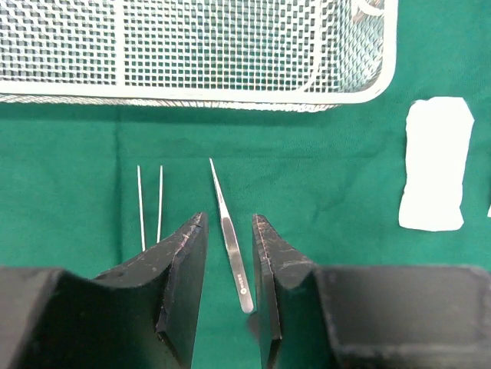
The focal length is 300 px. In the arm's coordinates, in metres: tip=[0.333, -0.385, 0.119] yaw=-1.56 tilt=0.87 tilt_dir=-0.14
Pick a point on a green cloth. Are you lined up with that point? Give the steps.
Green cloth: at (322, 192)
Spot straight below the gripper: (212, 204)
Offset right in the picture ≈ 0.094 m
Offset up in the picture ≈ 0.010 m
Picture right, in the arm's axes = (cos(yaw), sin(yaw)) = (cos(-1.56), sin(-1.56)) = (0.011, -1.000)
Picture up, in the arm's axes = (-sin(yaw), cos(yaw)) = (1.000, 0.011)
Move = offset right * picture right + offset up * picture up = 0.094 * (0.011, -1.000) + 0.010 * (1.000, 0.011) = (0.011, -0.094) m
New position = tip + move = (0.333, -0.385) + (0.011, -0.094) = (0.344, -0.479) m
Distance to move = sqrt(0.011^2 + (-0.094)^2) = 0.095 m
Lined up (within 0.02 m)? 0.095 >= 0.02, so no
